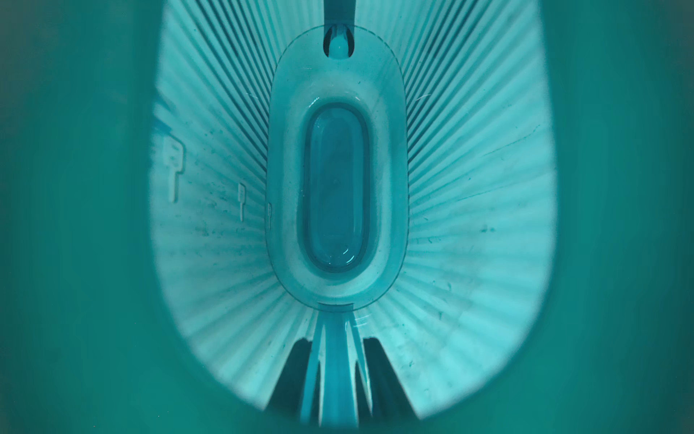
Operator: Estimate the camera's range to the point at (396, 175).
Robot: 14.0 centimeters
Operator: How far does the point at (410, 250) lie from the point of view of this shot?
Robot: 13.1 centimeters
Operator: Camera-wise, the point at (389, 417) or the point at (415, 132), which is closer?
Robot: The point at (389, 417)
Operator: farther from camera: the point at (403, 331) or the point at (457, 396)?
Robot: The point at (403, 331)
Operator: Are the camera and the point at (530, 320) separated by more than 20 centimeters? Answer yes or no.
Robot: No
